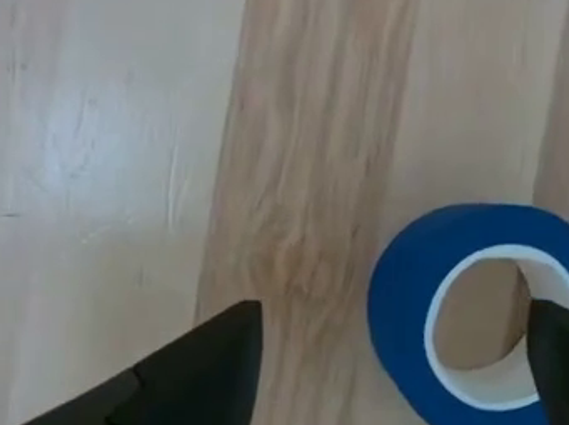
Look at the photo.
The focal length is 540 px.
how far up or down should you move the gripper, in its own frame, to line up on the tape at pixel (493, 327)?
down: 2.7 centimetres
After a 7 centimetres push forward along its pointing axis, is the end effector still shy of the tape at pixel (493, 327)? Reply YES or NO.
NO
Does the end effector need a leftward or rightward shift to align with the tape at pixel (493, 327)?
right
